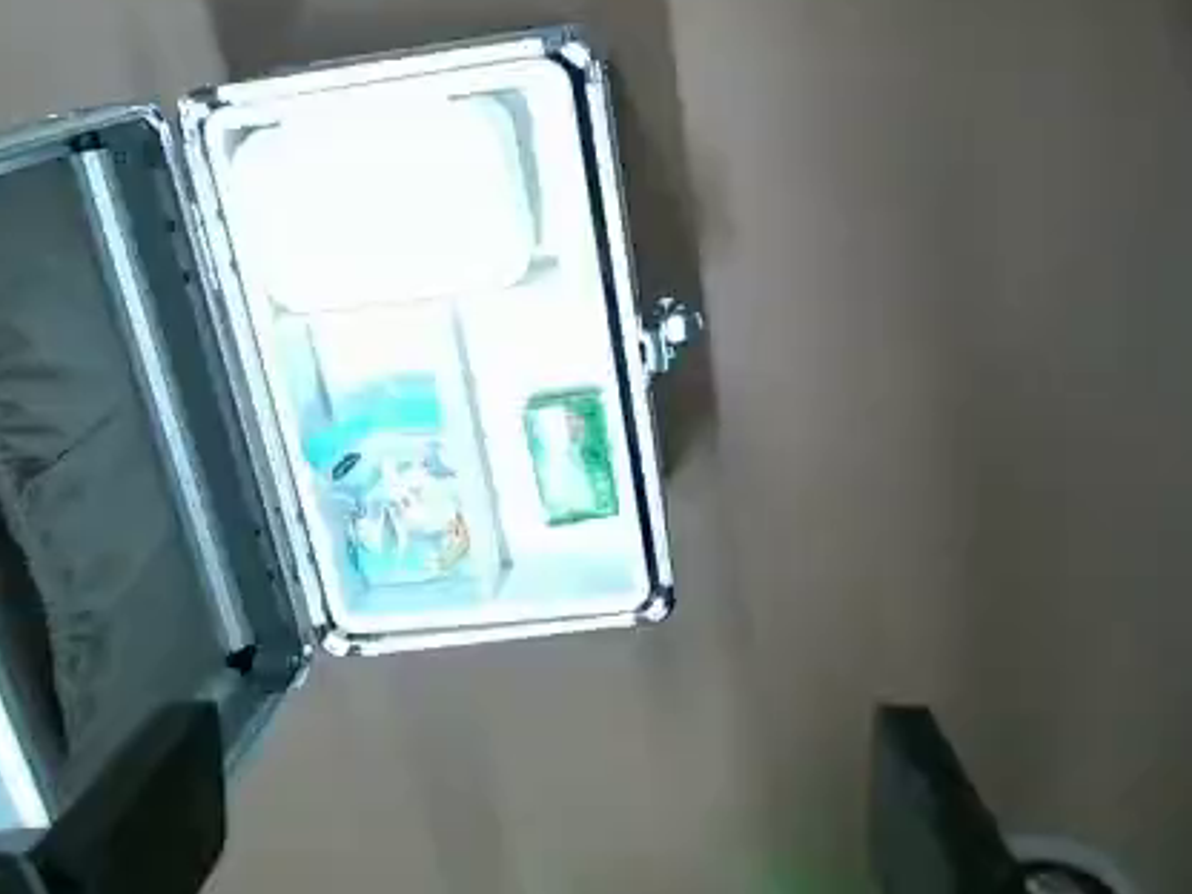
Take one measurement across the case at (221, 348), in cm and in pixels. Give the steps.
Real size: about 25.4 cm
Edges: (154, 107), (312, 670)
Size in pixels = sqrt((312 - 154)^2 + (670 - 107)^2) = 585 px
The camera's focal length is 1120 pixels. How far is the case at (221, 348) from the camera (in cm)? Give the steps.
Depth = focal length * real size / size in pixels = 1120 * 25.4 / 585 = 48.6 cm
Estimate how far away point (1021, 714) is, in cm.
65.3
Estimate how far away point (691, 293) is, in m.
0.57
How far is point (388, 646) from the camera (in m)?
0.51
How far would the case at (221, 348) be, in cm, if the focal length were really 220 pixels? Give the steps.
Depth = focal length * real size / size in pixels = 220 * 25.4 / 585 = 9.6 cm
